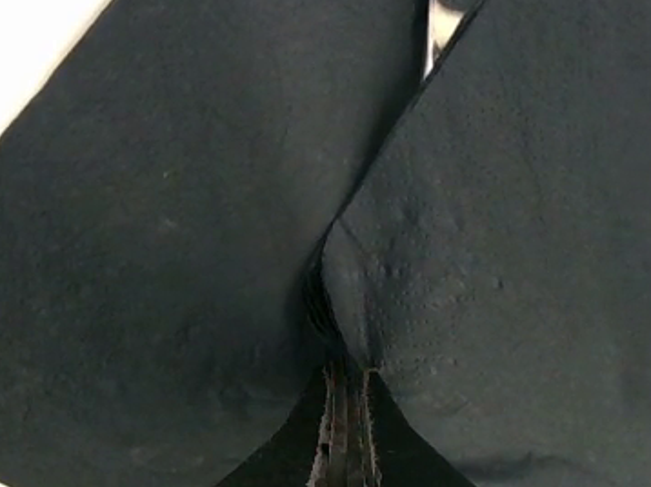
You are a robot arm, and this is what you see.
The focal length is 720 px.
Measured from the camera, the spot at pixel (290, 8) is thirteen centimetres away.
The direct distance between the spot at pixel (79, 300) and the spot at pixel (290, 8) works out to seven centimetres.
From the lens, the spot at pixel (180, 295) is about fourteen centimetres away.
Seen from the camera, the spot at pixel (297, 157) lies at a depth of fourteen centimetres.
